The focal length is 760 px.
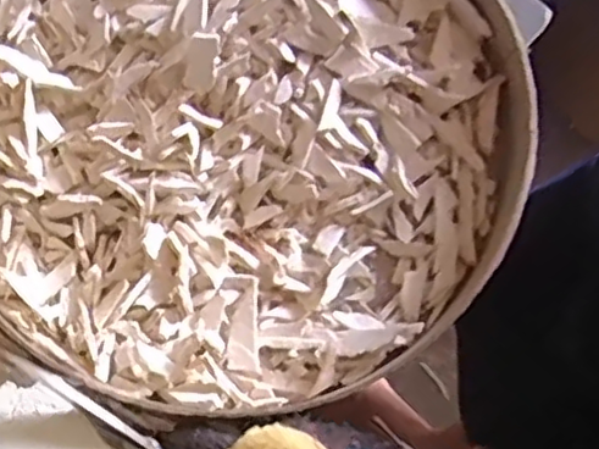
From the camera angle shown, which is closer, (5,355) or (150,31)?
(5,355)

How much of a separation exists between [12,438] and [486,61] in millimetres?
311

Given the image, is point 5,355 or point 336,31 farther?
point 336,31

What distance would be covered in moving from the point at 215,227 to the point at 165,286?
4.1 cm

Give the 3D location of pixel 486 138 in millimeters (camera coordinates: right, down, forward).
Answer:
(94, -44, 425)

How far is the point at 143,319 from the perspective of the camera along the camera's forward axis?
366 millimetres

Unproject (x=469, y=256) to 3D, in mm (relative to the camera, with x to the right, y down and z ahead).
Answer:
(82, 17, 406)

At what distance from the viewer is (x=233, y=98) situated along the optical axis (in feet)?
1.33

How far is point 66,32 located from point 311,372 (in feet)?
0.73

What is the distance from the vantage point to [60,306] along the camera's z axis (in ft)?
1.20

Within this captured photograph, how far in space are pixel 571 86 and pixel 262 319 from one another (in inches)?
26.62

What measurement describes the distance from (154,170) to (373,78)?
0.400 feet

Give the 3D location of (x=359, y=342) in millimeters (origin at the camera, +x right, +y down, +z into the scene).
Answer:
(27, 57, 377)

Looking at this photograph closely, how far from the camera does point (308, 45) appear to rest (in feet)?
1.35

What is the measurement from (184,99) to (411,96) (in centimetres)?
11.8

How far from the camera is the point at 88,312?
1.200ft

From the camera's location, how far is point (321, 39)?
41.0 centimetres

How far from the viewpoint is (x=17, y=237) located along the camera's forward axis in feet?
1.23

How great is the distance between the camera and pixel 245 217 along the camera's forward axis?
1.306 ft

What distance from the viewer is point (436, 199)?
1.337ft
